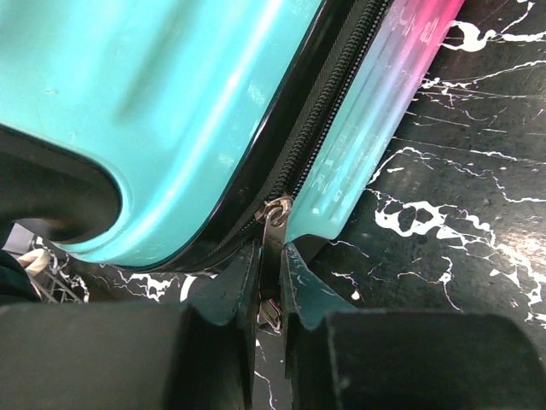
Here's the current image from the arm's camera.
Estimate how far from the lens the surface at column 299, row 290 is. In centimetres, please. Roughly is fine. approx. 9 cm
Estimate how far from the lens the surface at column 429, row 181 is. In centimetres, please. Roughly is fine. approx. 22 cm
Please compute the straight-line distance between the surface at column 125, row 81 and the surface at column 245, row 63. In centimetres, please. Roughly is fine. approx. 4 cm
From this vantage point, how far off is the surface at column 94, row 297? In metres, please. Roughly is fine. approx. 0.39 m
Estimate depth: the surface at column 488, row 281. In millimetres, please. approx. 188 mm
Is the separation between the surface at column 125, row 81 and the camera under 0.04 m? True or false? false
